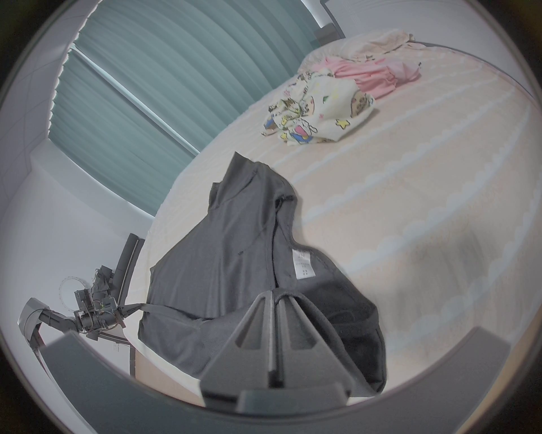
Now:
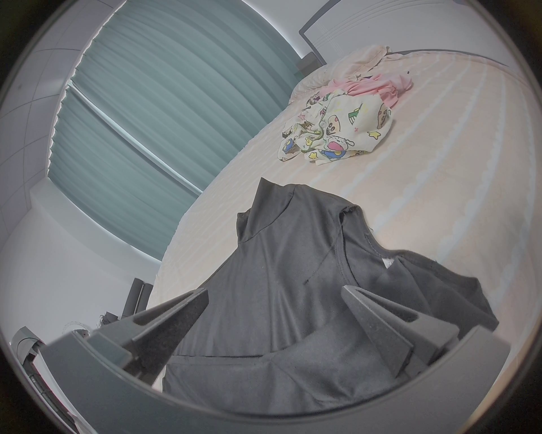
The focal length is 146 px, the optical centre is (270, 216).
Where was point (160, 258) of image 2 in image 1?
[154, 214]
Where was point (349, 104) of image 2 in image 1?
[327, 86]
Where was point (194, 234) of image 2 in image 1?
[183, 195]
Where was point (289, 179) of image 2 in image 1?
[261, 156]
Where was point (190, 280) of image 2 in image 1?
[171, 238]
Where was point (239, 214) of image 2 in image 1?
[213, 184]
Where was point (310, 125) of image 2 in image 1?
[293, 102]
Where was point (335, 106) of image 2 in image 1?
[314, 87]
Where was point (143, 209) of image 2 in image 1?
[140, 167]
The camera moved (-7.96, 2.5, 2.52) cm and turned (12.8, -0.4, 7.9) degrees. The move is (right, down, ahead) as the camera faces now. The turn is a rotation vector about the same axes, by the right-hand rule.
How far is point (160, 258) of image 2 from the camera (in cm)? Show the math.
Match in image 1: (154, 214)
Lens distortion: too large to triangulate
Depth by eye ≈ 206.0 cm
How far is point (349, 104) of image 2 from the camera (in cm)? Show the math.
Match in image 1: (327, 86)
Lens distortion: too large to triangulate
Depth by eye ≈ 21.9 cm
